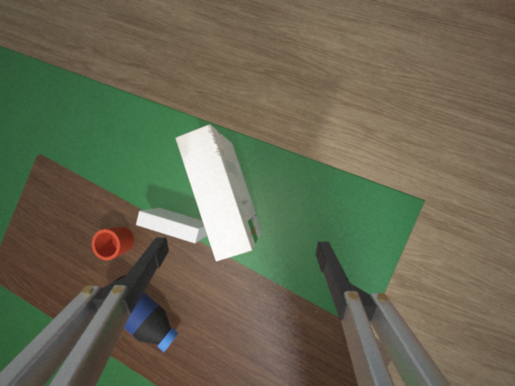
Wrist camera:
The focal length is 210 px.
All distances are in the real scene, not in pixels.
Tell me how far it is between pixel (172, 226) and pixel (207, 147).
13.6 centimeters
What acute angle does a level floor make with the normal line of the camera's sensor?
83 degrees
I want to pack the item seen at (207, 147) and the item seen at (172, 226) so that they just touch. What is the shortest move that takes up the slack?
3.2 centimeters
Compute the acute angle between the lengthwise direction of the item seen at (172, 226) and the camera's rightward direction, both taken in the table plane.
15 degrees
